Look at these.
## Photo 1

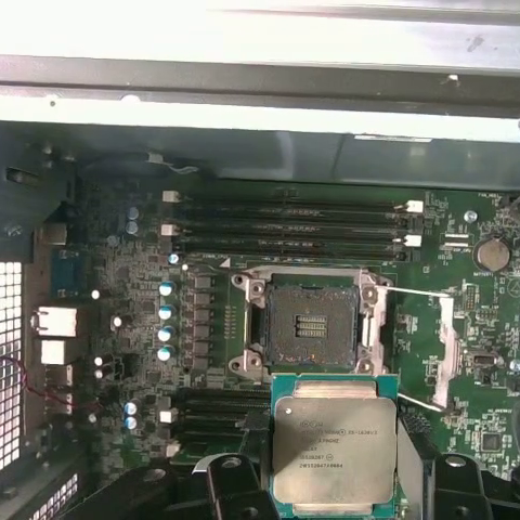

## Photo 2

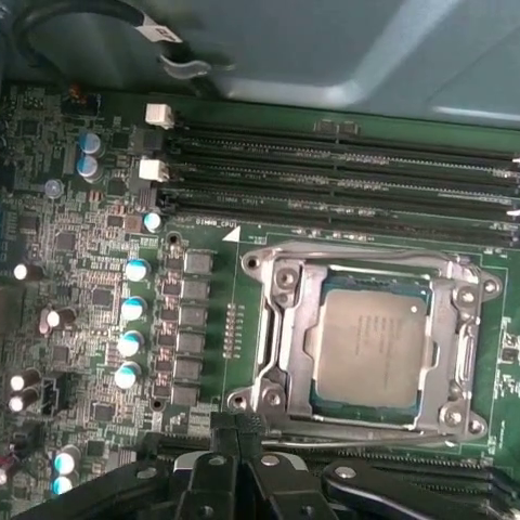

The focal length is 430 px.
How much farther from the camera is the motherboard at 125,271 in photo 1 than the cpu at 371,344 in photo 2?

4.4 inches

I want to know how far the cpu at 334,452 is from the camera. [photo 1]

5.7 inches

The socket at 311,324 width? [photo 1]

2.3 inches

